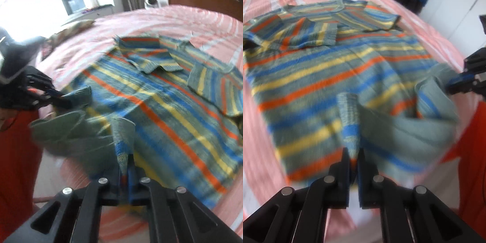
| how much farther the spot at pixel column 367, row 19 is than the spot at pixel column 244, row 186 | 0.196 m |
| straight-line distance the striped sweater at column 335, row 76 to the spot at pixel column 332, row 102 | 0.046 m |
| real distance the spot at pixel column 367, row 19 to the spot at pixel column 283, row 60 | 0.266 m |
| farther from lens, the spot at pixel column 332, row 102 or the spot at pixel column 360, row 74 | The spot at pixel column 360, row 74 |
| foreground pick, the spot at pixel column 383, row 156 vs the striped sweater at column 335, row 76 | The spot at pixel column 383, row 156 |
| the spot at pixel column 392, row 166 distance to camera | 0.158 m |
